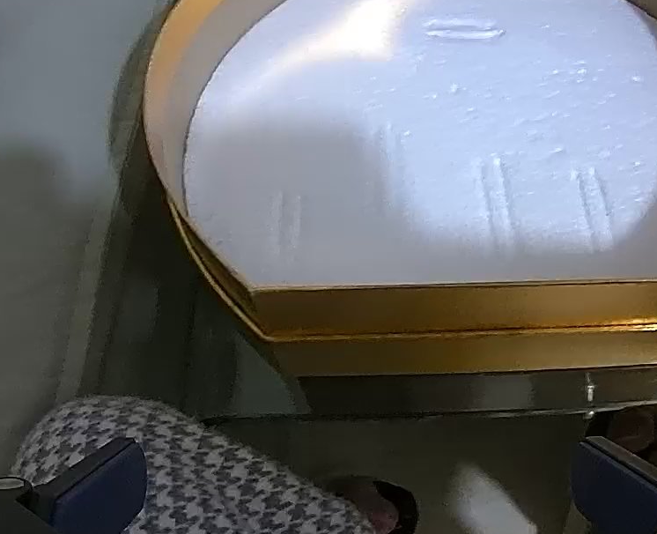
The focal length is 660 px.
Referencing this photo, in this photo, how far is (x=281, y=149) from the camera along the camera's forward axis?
0.374 metres

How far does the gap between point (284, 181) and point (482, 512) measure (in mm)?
482

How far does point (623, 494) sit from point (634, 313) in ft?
0.564

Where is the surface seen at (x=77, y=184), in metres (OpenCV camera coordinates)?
(-0.155, -0.051, 0.384)

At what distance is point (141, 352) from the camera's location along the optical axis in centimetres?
40.1

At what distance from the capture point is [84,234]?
1.227ft

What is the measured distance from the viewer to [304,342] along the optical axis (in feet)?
0.936

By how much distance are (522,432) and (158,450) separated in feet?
1.739

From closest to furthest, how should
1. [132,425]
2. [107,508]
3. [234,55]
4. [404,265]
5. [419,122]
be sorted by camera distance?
[107,508] → [132,425] → [404,265] → [419,122] → [234,55]

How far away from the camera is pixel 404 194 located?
351 mm

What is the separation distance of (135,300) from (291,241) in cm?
12.5

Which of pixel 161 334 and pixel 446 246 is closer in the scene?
pixel 446 246

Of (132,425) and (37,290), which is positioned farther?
(37,290)

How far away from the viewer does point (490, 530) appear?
2.167 ft

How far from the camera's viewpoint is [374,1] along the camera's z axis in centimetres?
43.1

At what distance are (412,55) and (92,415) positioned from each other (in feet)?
0.933

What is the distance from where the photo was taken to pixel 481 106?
0.377 m

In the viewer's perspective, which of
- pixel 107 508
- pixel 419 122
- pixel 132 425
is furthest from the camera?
pixel 419 122

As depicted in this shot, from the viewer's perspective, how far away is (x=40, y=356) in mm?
340

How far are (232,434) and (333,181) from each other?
0.151 metres

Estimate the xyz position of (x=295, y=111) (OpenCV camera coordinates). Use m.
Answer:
(-0.020, -0.093, 0.387)

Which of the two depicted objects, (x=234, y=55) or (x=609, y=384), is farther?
(x=234, y=55)

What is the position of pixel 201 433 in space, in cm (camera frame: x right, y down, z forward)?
(-6.2, 8.0, 30.7)
